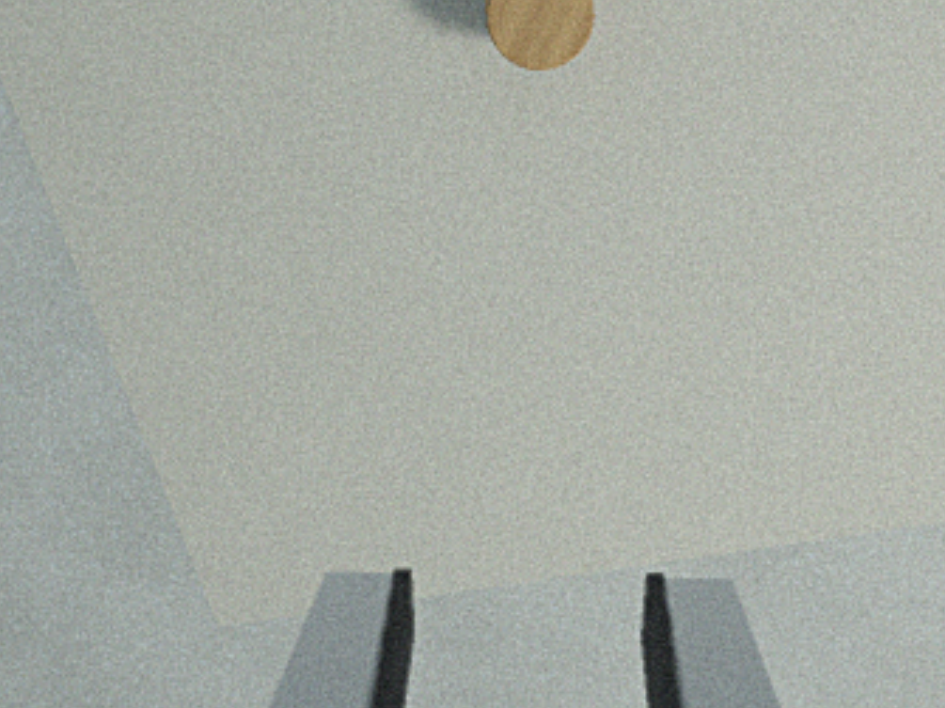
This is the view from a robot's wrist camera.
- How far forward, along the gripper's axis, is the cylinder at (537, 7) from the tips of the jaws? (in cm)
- 25.7cm
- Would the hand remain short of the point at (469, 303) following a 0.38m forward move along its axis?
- nope
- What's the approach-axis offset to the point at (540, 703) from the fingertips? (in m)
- 0.289m
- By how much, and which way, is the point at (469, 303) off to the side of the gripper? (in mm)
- left 24mm
